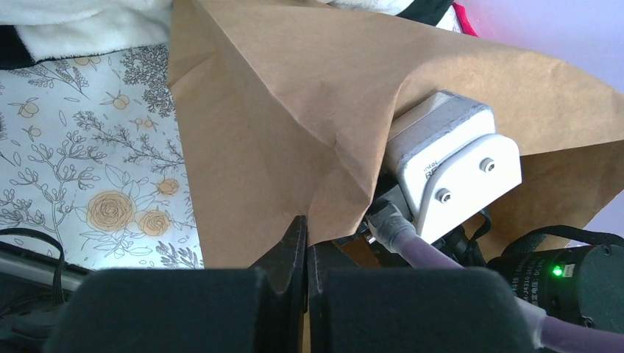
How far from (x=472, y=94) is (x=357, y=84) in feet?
0.175

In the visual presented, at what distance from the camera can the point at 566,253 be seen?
5.29 inches

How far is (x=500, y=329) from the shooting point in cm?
3.0

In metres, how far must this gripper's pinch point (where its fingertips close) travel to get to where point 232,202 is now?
0.050

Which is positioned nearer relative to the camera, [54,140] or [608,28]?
[54,140]

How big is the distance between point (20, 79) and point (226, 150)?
218mm

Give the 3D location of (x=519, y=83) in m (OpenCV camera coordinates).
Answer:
(0.102, -0.048, 0.155)

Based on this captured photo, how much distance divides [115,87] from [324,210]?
0.286 metres

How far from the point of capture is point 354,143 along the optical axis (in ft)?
0.390

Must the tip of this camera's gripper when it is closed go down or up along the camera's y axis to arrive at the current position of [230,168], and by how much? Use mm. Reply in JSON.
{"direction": "up", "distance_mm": 25}

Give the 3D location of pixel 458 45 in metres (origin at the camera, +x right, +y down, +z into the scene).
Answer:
(0.071, -0.066, 0.154)

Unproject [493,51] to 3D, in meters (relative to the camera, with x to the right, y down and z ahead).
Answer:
(0.086, -0.062, 0.150)

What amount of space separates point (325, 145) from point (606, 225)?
0.966m

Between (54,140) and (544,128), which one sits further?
(54,140)

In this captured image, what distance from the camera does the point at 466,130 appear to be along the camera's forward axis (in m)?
0.108

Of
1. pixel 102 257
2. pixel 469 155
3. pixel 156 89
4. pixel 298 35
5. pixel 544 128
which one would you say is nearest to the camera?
pixel 469 155

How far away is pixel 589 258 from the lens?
0.406 feet

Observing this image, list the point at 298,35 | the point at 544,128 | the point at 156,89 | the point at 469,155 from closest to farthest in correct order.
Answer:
the point at 469,155 → the point at 544,128 → the point at 298,35 → the point at 156,89

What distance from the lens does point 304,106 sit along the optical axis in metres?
0.143

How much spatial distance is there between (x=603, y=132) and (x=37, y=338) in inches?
13.16

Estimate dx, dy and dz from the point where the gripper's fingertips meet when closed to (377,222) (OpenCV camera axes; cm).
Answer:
(2.6, -0.3, -3.3)

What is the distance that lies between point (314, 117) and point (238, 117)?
0.066 metres

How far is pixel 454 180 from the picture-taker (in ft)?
0.365

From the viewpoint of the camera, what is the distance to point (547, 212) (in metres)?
0.222

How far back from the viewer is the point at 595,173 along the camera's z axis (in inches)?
8.12

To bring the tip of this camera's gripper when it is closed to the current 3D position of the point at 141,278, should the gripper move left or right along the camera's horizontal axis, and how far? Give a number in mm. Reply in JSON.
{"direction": "left", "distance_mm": 16}

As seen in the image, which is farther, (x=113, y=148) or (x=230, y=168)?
(x=113, y=148)
